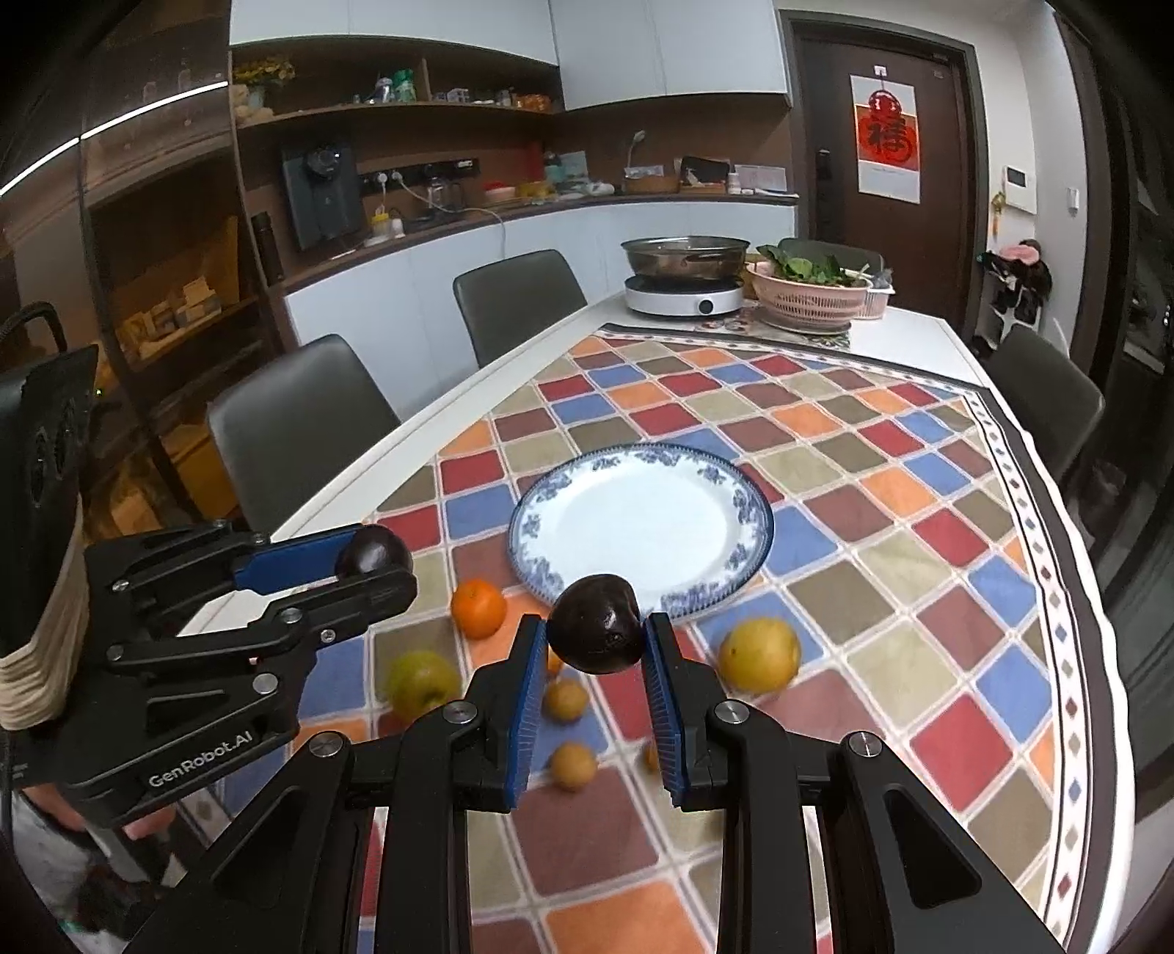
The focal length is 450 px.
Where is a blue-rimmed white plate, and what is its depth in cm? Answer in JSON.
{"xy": [670, 518], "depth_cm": 38.0}
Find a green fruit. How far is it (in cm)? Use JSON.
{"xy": [760, 654], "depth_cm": 22.6}
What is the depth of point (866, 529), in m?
0.341
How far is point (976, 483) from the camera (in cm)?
36.5
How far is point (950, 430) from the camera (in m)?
0.447
